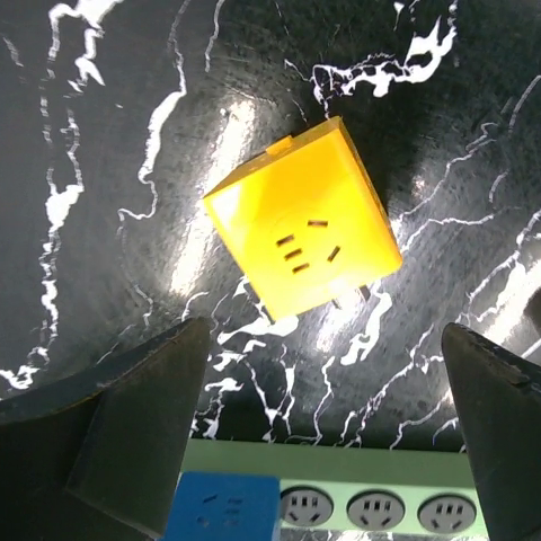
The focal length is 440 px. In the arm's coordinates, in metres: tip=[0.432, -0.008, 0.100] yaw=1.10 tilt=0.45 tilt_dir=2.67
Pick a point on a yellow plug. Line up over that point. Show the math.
Yellow plug: pixel (299, 216)
Going straight down, the gripper lands at: (327, 293)
Error right in the image ≈ -0.011 m
Error up in the image ≈ 0.032 m
Image right, in the arm's axes = (cos(yaw), sin(yaw)) = (cos(1.10), sin(1.10)) = (0.454, 0.891)
Image up, in the arm's axes = (-sin(yaw), cos(yaw)) = (-0.891, 0.454)
Move = error right · image right + error up · image up = -0.011 · (0.454, 0.891) + 0.032 · (-0.891, 0.454) = (-0.034, 0.005) m
New position = tip + move = (0.432, -0.008) + (-0.034, 0.005) = (0.398, -0.003) m
Distance to move = √((-0.034)² + 0.005²) = 0.034 m
Lined up already (within 0.02 m)? 0.034 ≥ 0.02, so no
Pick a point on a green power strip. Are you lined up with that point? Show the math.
Green power strip: pixel (416, 476)
Going straight down, the gripper lands at: (327, 293)
Error right in the image ≈ 0.056 m
Error up in the image ≈ -0.147 m
Image right, in the arm's axes = (cos(yaw), sin(yaw)) = (cos(1.10), sin(1.10)) = (0.454, 0.891)
Image up, in the arm's axes = (-sin(yaw), cos(yaw)) = (-0.891, 0.454)
Move = error right · image right + error up · image up = 0.056 · (0.454, 0.891) + (-0.147) · (-0.891, 0.454) = (0.156, -0.017) m
New position = tip + move = (0.432, -0.008) + (0.156, -0.017) = (0.588, -0.025) m
Distance to move = √(0.156² + (-0.017)²) = 0.157 m
Lined up (within 0.02 m)? 0.157 ≥ 0.02, so no
